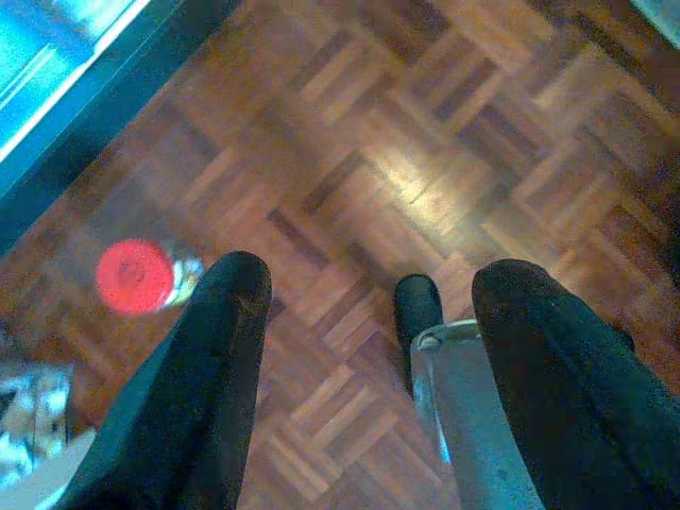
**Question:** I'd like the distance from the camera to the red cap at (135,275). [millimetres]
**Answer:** approx. 552 millimetres

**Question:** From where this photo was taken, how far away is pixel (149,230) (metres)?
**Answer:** approx. 0.674 metres

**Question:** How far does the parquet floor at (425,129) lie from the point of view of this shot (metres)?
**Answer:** approx. 0.650 metres

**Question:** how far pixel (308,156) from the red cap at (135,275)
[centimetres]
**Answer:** approx. 29.6 centimetres

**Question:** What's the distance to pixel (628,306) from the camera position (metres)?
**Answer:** approx. 0.640 metres

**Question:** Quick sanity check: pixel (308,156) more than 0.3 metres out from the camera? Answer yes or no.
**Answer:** yes

